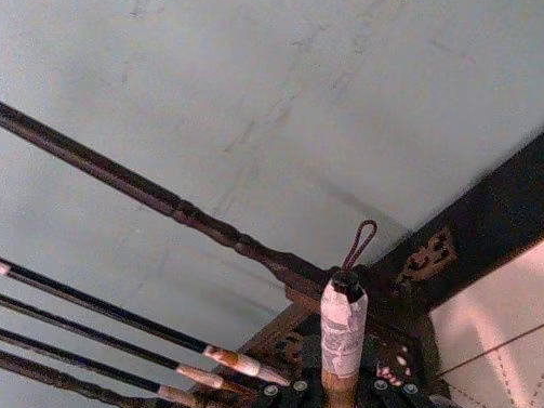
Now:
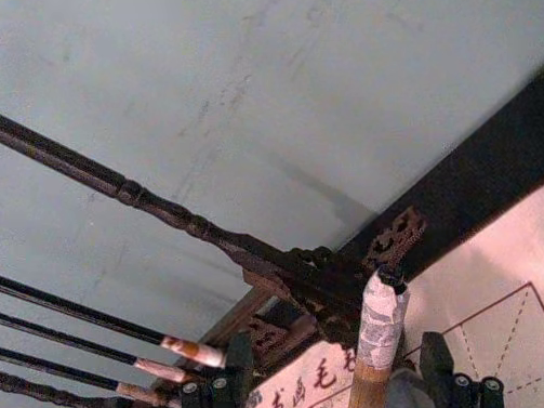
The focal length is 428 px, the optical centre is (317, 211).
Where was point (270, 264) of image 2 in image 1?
[311, 282]
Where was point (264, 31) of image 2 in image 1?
[310, 57]
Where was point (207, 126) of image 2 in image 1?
[251, 143]
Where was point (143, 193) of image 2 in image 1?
[196, 213]
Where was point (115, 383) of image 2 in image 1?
[156, 386]
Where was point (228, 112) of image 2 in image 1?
[272, 131]
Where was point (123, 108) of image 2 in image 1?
[174, 126]
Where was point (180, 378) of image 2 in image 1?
[218, 384]
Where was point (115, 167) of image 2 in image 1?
[163, 180]
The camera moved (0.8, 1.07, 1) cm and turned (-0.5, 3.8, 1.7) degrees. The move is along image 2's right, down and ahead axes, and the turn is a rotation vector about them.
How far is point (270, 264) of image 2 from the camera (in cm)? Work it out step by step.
Match in image 1: (311, 282)
Lens distortion: small
With the camera's turn undone = (311, 282) rotated by (0.5, -3.8, -1.7) degrees = (285, 279)
Shift in x = 285 - 270 = 15 px
Pixels from centre = 285 - 317 = -32 px
Depth = (focal length × move right - pixels from centre × move ahead) / shift = (428 × 0.8 - (-32) × 1) / 15 = (342.4 - (-32)) / 15 = 374.4 / 15 = 25.0 cm
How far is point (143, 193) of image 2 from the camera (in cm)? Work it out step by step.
Match in image 1: (196, 213)
Lens distortion: small
With the camera's turn undone = (196, 213) rotated by (0.5, -3.8, -1.7) degrees = (165, 213)
Shift in x = 165 - 143 = 22 px
Pixels from centre = 165 - 317 = -152 px
Depth = (focal length × move right - pixels from centre × move ahead) / shift = (428 × 0.8 - (-152) × 1) / 22 = (342.4 - (-152)) / 22 = 494.4 / 22 = 22.5 cm
